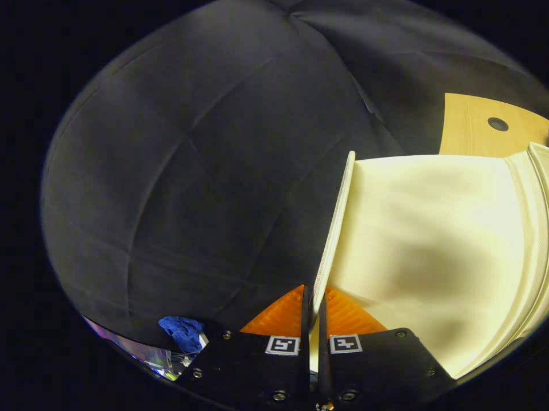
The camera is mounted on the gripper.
Comparing pixel x=200, y=308 with pixel x=266, y=284, the nearer to the camera is pixel x=200, y=308.
Comparing pixel x=271, y=115 with pixel x=236, y=327, the nearer to the camera is pixel x=271, y=115.
Comparing pixel x=215, y=180 with pixel x=349, y=133, the nearer to the camera is pixel x=215, y=180.
Between pixel x=266, y=284 and pixel x=200, y=308, the distance is 9.8 inches.
Looking through the camera, pixel x=238, y=214 is about 18.3 inches away.
